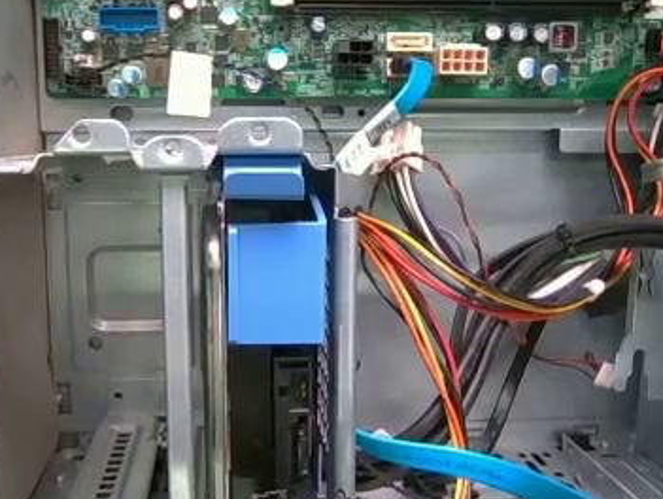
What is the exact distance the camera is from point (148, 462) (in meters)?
0.269

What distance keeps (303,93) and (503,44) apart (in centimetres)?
8.1

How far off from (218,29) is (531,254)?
14.4cm

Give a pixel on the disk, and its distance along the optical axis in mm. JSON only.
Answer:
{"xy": [276, 278], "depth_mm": 159}

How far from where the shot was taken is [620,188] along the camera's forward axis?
0.999 ft

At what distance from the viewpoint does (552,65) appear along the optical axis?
0.304m

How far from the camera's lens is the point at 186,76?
247mm

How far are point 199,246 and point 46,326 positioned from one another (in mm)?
159

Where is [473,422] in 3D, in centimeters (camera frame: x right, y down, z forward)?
(6.2, 7.7, 33.7)

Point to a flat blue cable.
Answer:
(560, 498)

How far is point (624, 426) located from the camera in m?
0.349

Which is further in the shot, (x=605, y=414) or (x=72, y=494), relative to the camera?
(x=605, y=414)

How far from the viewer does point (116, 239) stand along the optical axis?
12.08 inches

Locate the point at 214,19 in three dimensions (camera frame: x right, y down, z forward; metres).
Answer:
(-0.045, -0.088, 0.284)

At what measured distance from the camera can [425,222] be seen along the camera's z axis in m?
0.294

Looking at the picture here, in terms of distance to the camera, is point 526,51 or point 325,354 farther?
point 526,51

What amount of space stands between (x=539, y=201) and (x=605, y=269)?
0.166 feet

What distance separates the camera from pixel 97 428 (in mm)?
303

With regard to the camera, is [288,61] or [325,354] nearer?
[325,354]
